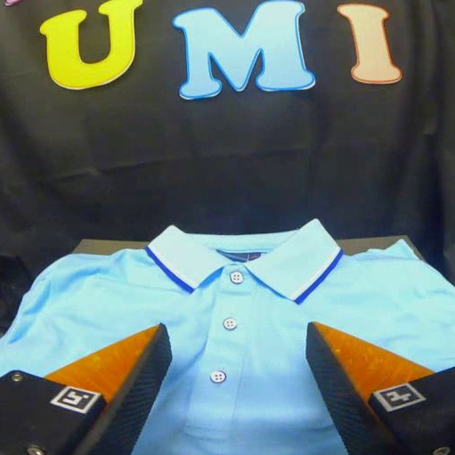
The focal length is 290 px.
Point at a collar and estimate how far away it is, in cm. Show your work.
Pixel: (302, 251)
Edges: (159, 267), (338, 260)
Apparent size = sqrt((338 - 159)^2 + (267 - 260)^2) = 179 px
Actual size ≈ 15.2 cm
Depth = focal length * actual size / apparent size = 290 * 15.2 / 179 = 24.6 cm
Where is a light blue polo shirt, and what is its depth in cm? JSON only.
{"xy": [373, 291], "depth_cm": 19.9}
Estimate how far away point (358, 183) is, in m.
0.834
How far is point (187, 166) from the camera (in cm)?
81.5
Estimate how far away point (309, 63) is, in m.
0.686
